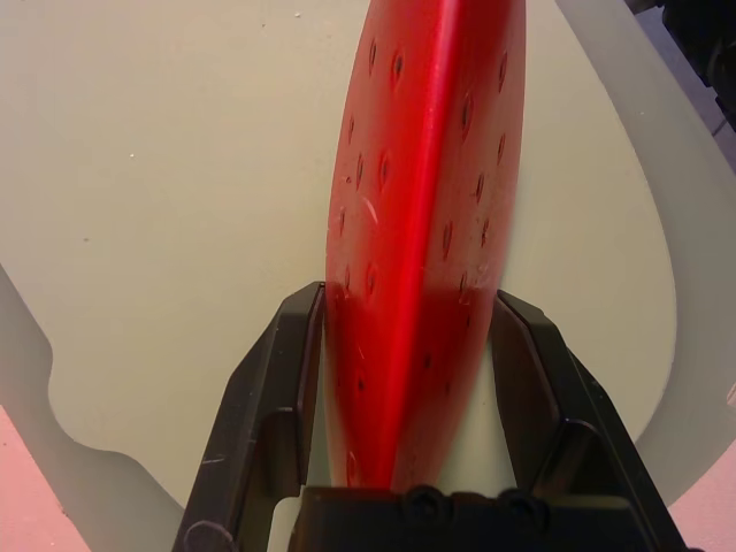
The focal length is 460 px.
The spot at (179, 120) appears at a camera distance of 14.7 cm.
The distance from the camera to the spot at (102, 329) is 14.6 cm.
The spot at (283, 277) is more remote from the camera than the spot at (389, 102) by 6.0 cm.
The camera depth at the spot at (137, 319) is 14.6 cm.
The estimated distance from the spot at (102, 329) to the spot at (137, 319) is 1.2 cm.
From the lens, the spot at (485, 129) is about 8.9 cm away.
